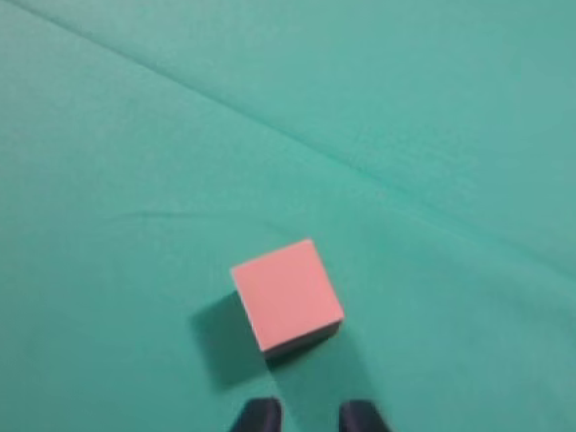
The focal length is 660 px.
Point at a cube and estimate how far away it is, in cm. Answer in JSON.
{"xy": [287, 294], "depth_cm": 22.6}
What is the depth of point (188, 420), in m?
0.244
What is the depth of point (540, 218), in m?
0.267
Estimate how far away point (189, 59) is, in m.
0.290
